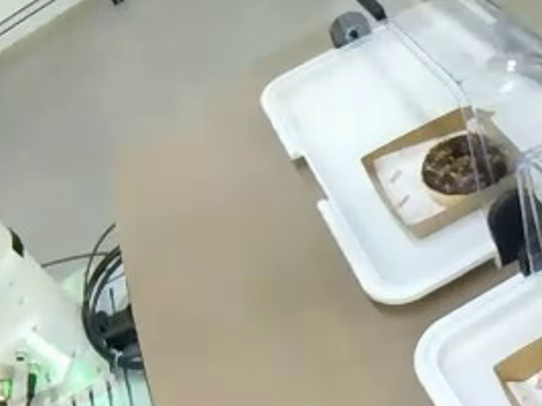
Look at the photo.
Of the point at (29, 163) and the point at (13, 100), the lower depth value goes to the point at (29, 163).
distance from the point at (29, 163) to the point at (236, 86) is roughly 223.5 cm
Measured point to point, the point at (228, 27) and the point at (482, 232) are 265.1 cm apart.
